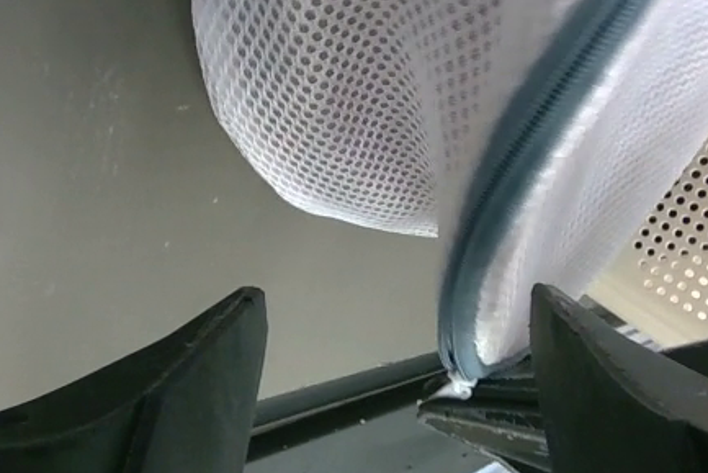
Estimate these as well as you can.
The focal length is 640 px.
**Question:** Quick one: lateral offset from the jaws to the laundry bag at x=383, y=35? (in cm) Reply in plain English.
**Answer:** Should be 0.3 centimetres left.

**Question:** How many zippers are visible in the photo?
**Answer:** There is one zipper visible.

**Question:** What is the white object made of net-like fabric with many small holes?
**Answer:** A mesh laundry bag.

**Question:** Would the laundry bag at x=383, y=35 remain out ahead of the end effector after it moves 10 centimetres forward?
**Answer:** no

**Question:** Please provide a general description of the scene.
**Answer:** A white mesh bag with a blue-grey zipper occupies the upper and central part of the view, in front of a plain grey surface. Dark gripper fingers extend into the view from the lower left and lower right. A pale surface perforated with round holes is partly visible at the right edge.

